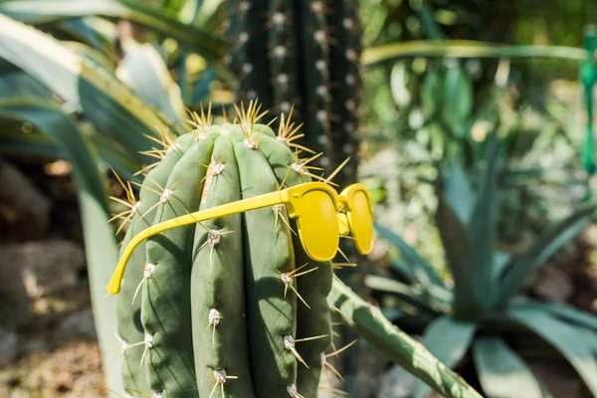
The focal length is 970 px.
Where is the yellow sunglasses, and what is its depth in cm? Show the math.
Location: (299, 206)
Edge pixels: (124, 248), (371, 208)
Span in pixels = √((371 - 124)² + (248 - 208)²) = 250 px
Physical span ≈ 16.3 cm
Distance = focal length × physical span / span in pixels = 970 × 16.3 / 250 = 63.2 cm
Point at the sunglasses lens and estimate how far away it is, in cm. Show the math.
Location: (318, 226)
Edge pixels: (314, 191), (323, 261)
Span in pixels = √((323 - 314)² + (261 - 191)²) = 71 px
Physical span ≈ 4.6 cm
Distance = focal length × physical span / span in pixels = 970 × 4.6 / 71 = 62.8 cm
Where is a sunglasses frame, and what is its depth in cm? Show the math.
Location: (240, 208)
Edge pixels: (122, 252), (365, 188)
Span in pixels = √((365 - 122)² + (252 - 188)²) = 251 px
Physical span ≈ 16.0 cm
Distance = focal length × physical span / span in pixels = 970 × 16.0 / 251 = 61.8 cm
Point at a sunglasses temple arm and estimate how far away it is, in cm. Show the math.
Location: (188, 220)
Edge pixels: (106, 288), (284, 192)
Span in pixels = √((284 - 106)² + (288 - 192)²) = 202 px
Physical span ≈ 12.7 cm
Distance = focal length × physical span / span in pixels = 970 × 12.7 / 202 = 61.0 cm
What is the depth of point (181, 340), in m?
0.64
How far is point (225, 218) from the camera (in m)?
0.62
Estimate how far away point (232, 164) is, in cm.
64.2
